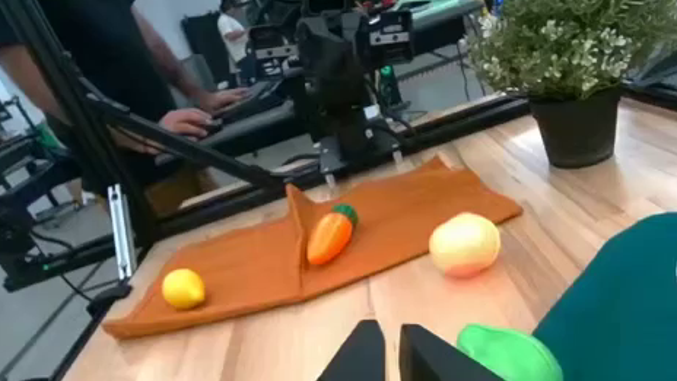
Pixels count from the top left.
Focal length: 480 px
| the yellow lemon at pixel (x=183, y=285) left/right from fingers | 17.4 cm left |
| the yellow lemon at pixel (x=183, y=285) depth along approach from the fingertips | 36.6 cm |
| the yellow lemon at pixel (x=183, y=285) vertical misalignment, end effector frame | 14.3 cm down |
